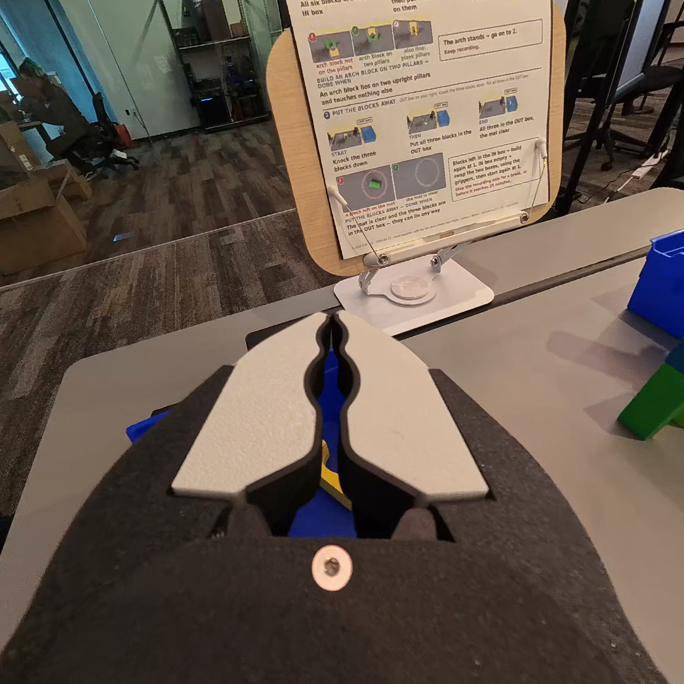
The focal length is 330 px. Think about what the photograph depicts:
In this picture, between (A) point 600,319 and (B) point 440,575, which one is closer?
(B) point 440,575

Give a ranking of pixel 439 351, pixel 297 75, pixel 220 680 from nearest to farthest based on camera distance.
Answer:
pixel 220 680
pixel 297 75
pixel 439 351

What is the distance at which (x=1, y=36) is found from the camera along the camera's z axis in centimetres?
425.9

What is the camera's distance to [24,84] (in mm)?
3794

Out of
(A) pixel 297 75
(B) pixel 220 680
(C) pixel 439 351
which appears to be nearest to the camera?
(B) pixel 220 680

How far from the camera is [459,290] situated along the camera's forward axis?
1.762 ft

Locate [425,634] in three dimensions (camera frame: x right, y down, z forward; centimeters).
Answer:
(1.1, 3.8, 4.4)

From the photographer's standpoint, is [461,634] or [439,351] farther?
[439,351]

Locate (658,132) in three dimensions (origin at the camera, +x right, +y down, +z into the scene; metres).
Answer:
(2.323, -1.549, 2.450)

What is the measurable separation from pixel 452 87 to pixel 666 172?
1212 millimetres

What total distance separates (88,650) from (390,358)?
0.082m

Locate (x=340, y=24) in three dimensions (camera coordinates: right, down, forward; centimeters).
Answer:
(-0.1, -29.8, 30.3)

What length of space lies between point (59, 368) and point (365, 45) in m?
1.972

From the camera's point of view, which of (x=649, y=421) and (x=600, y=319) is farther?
(x=600, y=319)

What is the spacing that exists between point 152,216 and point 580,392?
3.569 m

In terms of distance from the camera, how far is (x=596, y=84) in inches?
94.19

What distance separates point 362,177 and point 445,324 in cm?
24.4

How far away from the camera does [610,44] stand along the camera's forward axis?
222.9 centimetres

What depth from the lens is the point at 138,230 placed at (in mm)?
2827

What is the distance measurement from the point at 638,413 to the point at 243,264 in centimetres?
213.9

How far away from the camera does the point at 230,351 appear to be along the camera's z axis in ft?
1.620

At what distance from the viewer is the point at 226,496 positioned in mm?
63

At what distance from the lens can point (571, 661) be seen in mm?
43
